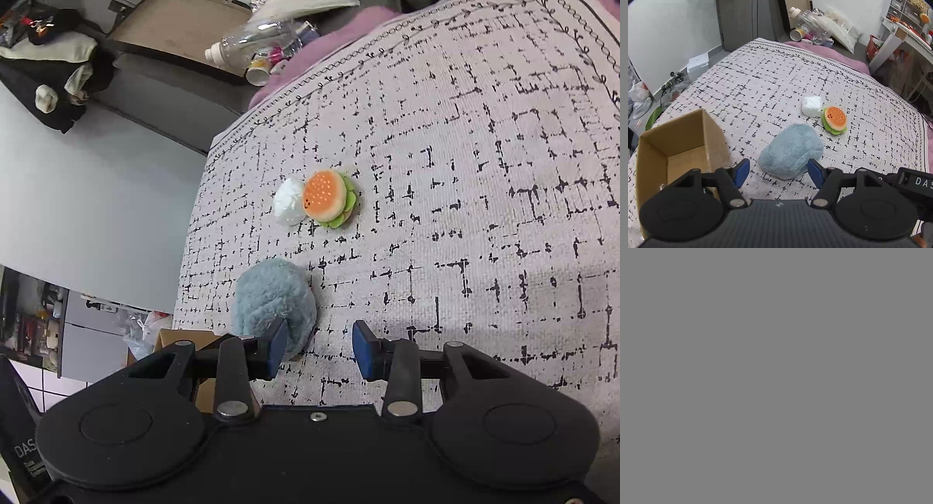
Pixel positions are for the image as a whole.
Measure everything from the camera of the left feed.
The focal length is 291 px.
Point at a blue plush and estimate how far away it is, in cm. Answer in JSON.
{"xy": [273, 298], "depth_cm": 22.1}
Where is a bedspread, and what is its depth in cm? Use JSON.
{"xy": [485, 193], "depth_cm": 17.3}
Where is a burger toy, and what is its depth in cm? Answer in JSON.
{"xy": [327, 197], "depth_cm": 25.1}
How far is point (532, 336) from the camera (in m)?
0.130
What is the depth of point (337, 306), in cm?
24.3
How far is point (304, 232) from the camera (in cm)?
30.6
